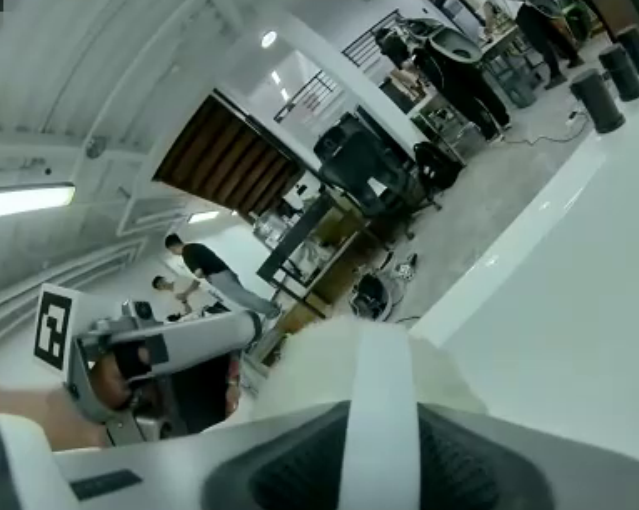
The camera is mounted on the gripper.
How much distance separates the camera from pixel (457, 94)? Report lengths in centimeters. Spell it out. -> One hundred ninety-six centimetres
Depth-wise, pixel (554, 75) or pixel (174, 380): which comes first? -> Pixel (174, 380)
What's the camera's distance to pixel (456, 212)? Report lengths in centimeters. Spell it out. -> One hundred seventy-four centimetres
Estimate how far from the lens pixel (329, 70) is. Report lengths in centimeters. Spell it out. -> Two hundred thirty-seven centimetres
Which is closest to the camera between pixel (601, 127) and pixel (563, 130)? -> Pixel (601, 127)
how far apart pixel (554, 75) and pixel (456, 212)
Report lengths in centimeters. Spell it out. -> Two hundred nine centimetres
